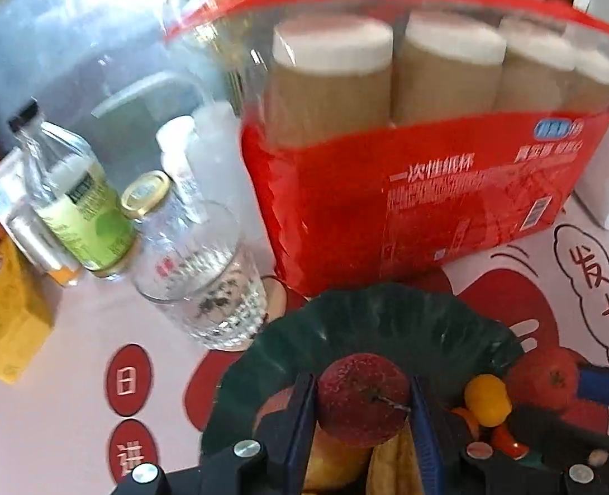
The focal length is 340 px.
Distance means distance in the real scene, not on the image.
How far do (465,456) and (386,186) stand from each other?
13.8cm

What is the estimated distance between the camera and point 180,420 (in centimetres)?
22.4

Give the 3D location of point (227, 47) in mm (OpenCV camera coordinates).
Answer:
(-36, -86, 128)

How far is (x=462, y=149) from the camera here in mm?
168

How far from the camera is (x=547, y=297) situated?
240mm

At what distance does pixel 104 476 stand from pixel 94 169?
0.253 m

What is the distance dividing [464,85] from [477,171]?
0.057 m

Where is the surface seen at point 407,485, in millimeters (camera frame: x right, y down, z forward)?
(45, 110, 127)

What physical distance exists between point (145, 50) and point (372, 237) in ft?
0.921

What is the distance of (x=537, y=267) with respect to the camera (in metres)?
0.259

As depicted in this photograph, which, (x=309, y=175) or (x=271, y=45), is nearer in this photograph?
(x=271, y=45)

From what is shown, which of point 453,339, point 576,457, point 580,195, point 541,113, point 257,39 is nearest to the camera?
point 576,457

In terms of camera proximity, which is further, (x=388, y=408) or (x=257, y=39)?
(x=257, y=39)

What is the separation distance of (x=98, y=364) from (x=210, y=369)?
0.393 ft

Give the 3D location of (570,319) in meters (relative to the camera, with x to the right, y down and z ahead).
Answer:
(0.224, 0.054, 0.224)

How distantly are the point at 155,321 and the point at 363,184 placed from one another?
21.7 centimetres

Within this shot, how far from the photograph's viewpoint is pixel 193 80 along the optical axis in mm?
292

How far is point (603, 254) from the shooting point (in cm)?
25.6

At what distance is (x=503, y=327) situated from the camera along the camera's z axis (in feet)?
0.670

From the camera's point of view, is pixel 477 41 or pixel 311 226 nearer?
pixel 477 41

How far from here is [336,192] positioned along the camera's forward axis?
0.172m

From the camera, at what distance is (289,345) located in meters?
0.227

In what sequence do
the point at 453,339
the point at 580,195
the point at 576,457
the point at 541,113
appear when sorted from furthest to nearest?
the point at 580,195, the point at 453,339, the point at 541,113, the point at 576,457
